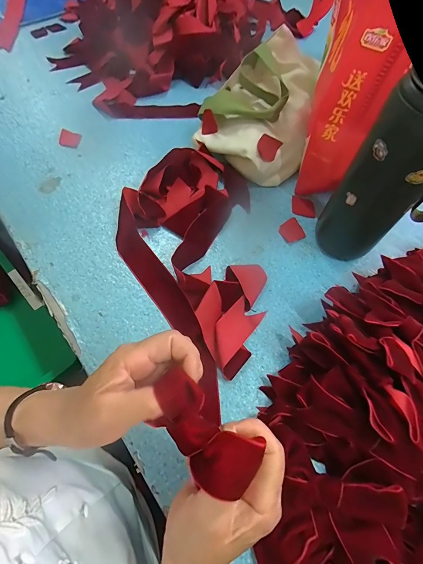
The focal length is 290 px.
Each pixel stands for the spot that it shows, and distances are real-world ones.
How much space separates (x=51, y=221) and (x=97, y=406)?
1.027 feet

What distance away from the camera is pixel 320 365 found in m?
0.307

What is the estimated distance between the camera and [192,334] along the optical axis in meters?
0.332

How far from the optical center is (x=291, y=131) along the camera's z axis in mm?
439

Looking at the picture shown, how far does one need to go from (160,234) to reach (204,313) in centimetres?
14.2

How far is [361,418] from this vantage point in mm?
267

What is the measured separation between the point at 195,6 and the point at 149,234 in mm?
487

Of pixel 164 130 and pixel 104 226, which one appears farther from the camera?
pixel 164 130

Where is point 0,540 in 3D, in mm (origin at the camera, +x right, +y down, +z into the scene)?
(-128, 157, 179)

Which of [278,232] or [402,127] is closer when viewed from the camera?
[402,127]

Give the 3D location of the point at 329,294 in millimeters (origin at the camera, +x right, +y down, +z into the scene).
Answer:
(131, 14, 329)

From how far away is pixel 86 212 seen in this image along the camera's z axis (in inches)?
16.69

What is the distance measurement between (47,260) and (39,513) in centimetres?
27.1

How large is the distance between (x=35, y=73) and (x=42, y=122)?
0.470 feet

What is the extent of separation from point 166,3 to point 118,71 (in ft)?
0.518

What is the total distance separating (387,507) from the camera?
0.245 meters

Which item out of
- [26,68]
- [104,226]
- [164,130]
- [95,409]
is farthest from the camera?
[26,68]

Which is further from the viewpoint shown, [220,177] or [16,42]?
[16,42]

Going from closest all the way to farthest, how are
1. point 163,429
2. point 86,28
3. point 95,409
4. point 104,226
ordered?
point 95,409 → point 163,429 → point 104,226 → point 86,28

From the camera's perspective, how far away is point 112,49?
23.98 inches

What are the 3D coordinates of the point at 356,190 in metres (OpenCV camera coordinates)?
(0.163, -0.103, 0.331)

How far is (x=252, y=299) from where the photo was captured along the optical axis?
0.367m

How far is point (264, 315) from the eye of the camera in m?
0.363
